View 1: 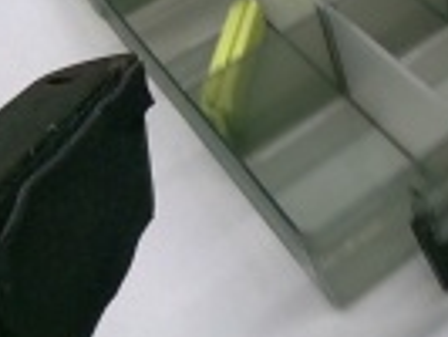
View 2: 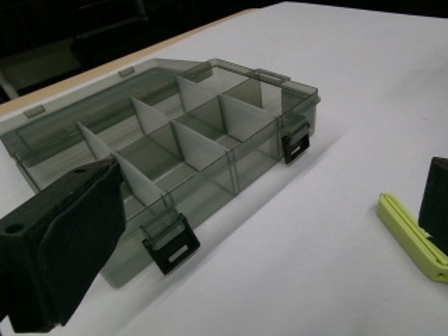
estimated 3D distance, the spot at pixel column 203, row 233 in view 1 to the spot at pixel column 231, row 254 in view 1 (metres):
0.012
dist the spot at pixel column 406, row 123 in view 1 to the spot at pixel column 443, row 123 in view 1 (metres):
0.026
